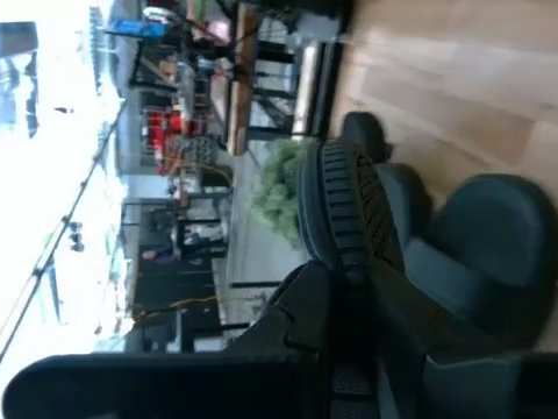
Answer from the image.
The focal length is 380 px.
(1) Distance of pixel x=233, y=93 from the lens (metres)?
Solution: 1.67 m or so.
(2) Depth estimate for pixel x=217, y=210, please. (in metres)
Solution: Approximately 5.54 m.
(3) Give the depth of pixel x=87, y=168 relative to the camera. (in metres)
Solution: The camera is 4.87 m from pixel x=87, y=168.
(4) pixel x=114, y=397 further from lens than pixel x=353, y=129
Write 1 for yes and 0 for no.
Solution: 0
(5) please estimate depth for pixel x=206, y=71
(in metres)
Solution: The camera is 1.56 m from pixel x=206, y=71.
(6) Find the depth of pixel x=135, y=119. (in metres)
Solution: That's 4.94 m.
